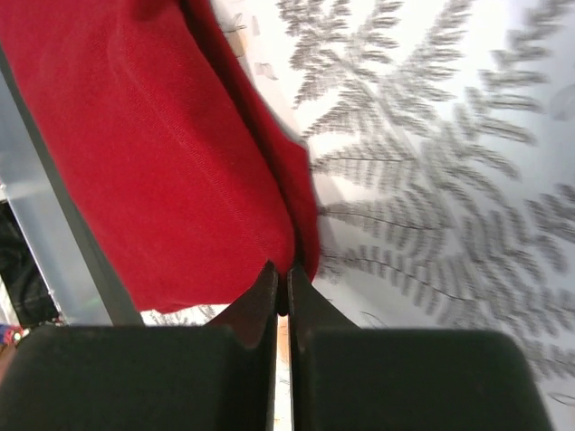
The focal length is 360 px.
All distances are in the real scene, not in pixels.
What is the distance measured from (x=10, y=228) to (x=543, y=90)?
110.4 centimetres

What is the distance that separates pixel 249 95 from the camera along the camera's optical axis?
0.149 m

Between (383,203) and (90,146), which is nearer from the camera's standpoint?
(383,203)

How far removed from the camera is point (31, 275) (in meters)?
0.902

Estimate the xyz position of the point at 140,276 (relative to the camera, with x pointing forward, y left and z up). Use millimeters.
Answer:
(257, 106, -44)

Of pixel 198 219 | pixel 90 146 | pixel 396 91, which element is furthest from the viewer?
pixel 90 146

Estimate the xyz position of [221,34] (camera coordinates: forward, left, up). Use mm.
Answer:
(149, 28, 76)

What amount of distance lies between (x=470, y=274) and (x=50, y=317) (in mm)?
1092

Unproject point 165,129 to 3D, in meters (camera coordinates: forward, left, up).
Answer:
(0.173, 0.059, 0.042)

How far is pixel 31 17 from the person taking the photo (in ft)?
0.751

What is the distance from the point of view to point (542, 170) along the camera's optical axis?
90 mm

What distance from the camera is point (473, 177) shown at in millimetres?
102

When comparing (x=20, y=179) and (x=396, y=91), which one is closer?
(x=396, y=91)

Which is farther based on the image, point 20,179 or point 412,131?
point 20,179

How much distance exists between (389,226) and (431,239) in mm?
15

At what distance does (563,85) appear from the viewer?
3.22 inches

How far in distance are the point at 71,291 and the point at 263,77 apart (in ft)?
1.868

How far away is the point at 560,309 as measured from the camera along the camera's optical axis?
97 millimetres

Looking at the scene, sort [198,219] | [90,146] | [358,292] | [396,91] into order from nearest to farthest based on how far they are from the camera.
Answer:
[396,91] → [358,292] → [198,219] → [90,146]

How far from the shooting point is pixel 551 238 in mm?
93

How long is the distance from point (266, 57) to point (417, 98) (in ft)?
0.209

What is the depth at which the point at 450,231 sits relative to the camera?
11.1cm

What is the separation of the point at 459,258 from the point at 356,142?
2.01 inches
